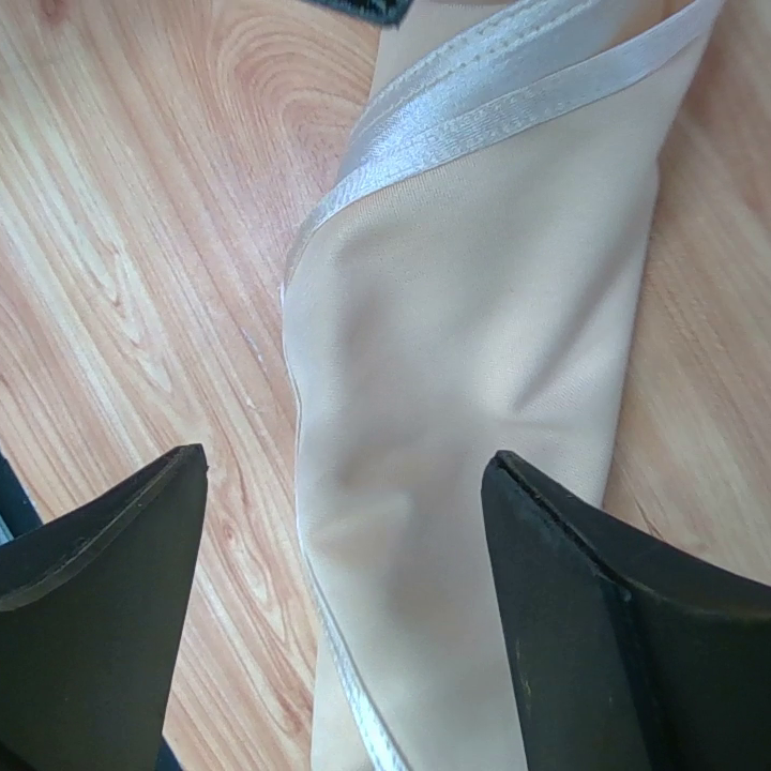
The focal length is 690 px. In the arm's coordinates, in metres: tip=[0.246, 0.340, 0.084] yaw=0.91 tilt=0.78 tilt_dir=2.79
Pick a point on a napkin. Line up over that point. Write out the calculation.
Napkin: at (455, 371)
Where the gripper would land: (401, 413)
Gap right in the image ~ 0.017 m
Gap up in the image ~ 0.013 m
Image right, in the arm's axes = (cos(yaw), sin(yaw)) = (cos(0.91), sin(0.91)) = (0.614, 0.790)
Image up, in the arm's axes = (-sin(yaw), cos(yaw)) = (-0.790, 0.614)
Move = gap right * image right + gap up * image up = 0.017 * (0.614, 0.790) + 0.013 * (-0.790, 0.614) = (0.000, 0.021) m
Target = tip + move = (0.246, 0.340) + (0.000, 0.021) = (0.246, 0.361) m
Length of the move = sqrt(0.000**2 + 0.021**2) = 0.021 m
Lined up before the move (within 0.02 m)? 0.021 >= 0.02, so no
